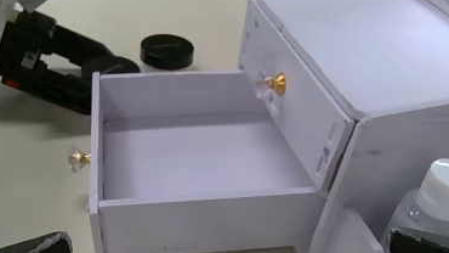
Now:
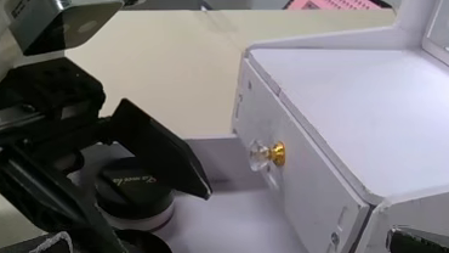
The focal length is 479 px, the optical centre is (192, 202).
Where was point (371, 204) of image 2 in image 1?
[356, 120]
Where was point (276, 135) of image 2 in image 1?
[278, 67]
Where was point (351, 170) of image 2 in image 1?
[340, 92]
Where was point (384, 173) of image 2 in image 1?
[368, 94]
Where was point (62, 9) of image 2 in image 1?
moved
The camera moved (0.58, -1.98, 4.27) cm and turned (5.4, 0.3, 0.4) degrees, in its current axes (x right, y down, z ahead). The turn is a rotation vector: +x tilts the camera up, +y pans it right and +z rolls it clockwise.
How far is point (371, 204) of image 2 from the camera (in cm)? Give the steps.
Same point in image 1: (356, 120)
Lens distortion: small
Without the rotation = (356, 120) rotated by (-5.4, -0.3, -0.4) degrees = (351, 165)
Parallax in y = 165 - 204 = -39 px
Pixels from centre = 165 - 202 = -37 px
Depth = (focal length * move down - pixels from centre * move ahead) / parallax = (479 * (-1.98) - (-37) * 4.27) / (-39) = (-948.42 - (-157.99)) / (-39) = -790.43 / (-39) = 20.3 cm
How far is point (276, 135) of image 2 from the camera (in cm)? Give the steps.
Same point in image 1: (278, 67)
Lens distortion: small
Without the rotation = (278, 67) rotated by (-5.4, -0.3, -0.4) degrees = (273, 114)
Parallax in y = 114 - 135 = -21 px
Pixels from centre = 114 - 202 = -88 px
Depth = (focal length * move down - pixels from centre * move ahead) / parallax = (479 * (-1.98) - (-88) * 4.27) / (-21) = (-948.42 - (-375.76)) / (-21) = -572.66 / (-21) = 27.3 cm
